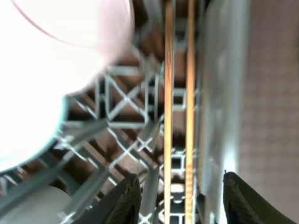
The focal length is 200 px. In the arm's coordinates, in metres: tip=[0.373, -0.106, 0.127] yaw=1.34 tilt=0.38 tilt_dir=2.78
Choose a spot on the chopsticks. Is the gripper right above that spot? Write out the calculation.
Chopsticks: pixel (190, 94)
Where the gripper would land: (170, 136)
Offset right in the image ≈ 0.020 m
Offset up in the image ≈ 0.044 m
Image right, in the arm's axes = (cos(yaw), sin(yaw)) = (cos(1.34), sin(1.34)) = (0.229, 0.973)
Image up, in the arm's axes = (-sin(yaw), cos(yaw)) = (-0.973, 0.229)
Move = offset right * image right + offset up * image up = 0.020 * (0.229, 0.973) + 0.044 * (-0.973, 0.229) = (-0.038, 0.030) m
Goal = tip + move = (0.373, -0.106) + (-0.038, 0.030) = (0.335, -0.076) m
Distance to move = sqrt((-0.038)^2 + 0.030^2) = 0.048 m
Lined up (within 0.02 m)? 0.048 >= 0.02, so no
